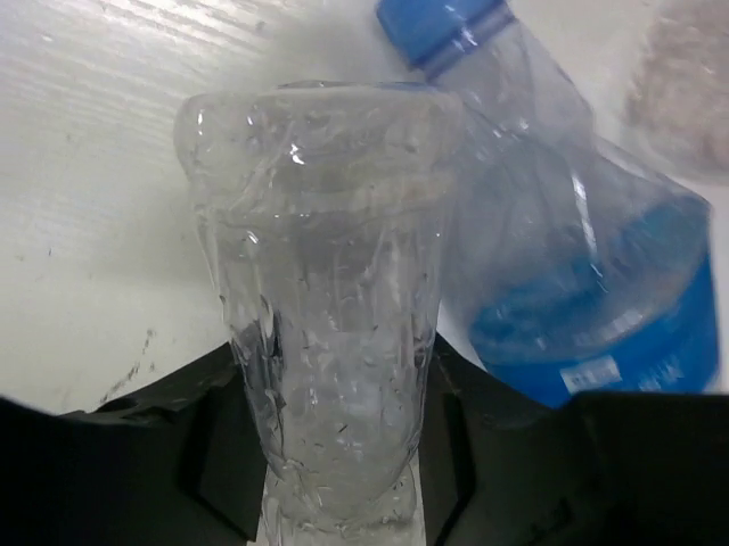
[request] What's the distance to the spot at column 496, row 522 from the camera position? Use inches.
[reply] 2.4 inches
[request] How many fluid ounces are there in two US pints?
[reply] 32 fluid ounces
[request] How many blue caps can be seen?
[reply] There is one blue cap in view.
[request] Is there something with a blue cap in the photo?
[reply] Yes, there is a clear plastic bottle with a blue cap.
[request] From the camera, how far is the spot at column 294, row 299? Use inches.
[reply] 4.3 inches
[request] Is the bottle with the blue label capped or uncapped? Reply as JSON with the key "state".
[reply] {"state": "capped"}
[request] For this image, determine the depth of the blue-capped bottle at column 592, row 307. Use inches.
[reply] 5.1 inches
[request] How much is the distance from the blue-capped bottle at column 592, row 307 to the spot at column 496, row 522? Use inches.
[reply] 3.4 inches
